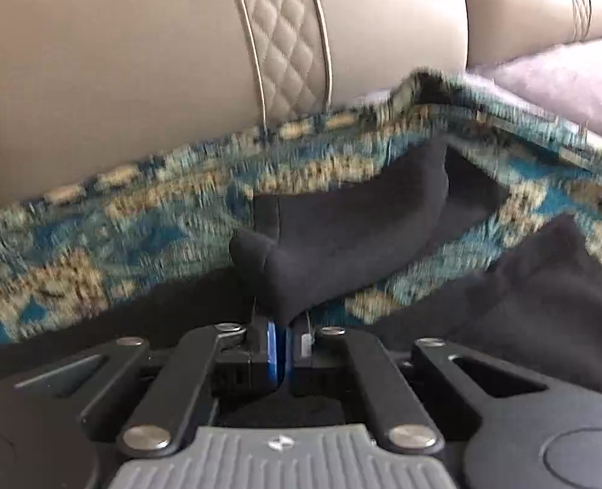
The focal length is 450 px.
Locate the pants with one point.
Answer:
[336, 241]

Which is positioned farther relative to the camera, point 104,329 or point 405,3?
point 405,3

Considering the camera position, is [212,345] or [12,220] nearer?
[212,345]

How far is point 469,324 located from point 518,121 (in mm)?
255

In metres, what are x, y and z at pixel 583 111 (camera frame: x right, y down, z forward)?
(0.378, -0.165, 0.501)

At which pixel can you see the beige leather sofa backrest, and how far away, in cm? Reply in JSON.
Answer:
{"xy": [165, 40], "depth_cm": 36.7}

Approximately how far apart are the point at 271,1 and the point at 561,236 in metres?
0.334

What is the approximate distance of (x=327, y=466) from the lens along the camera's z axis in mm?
55

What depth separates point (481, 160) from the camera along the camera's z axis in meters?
0.355

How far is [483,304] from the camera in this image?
23.1 cm

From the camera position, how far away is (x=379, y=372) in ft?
0.259

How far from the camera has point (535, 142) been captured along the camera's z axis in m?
0.359

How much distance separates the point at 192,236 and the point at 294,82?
227mm

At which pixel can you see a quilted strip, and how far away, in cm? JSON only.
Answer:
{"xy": [275, 3], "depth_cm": 39.9}

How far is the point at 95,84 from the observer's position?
35.5 cm

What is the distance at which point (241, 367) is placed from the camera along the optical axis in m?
0.091

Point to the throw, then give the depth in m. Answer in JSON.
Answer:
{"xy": [43, 272], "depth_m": 0.272}

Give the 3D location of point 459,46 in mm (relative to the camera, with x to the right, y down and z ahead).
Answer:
(219, -265, 550)

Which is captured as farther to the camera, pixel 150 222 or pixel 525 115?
pixel 525 115

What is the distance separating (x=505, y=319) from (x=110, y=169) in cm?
35.0

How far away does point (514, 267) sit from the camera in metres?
0.249
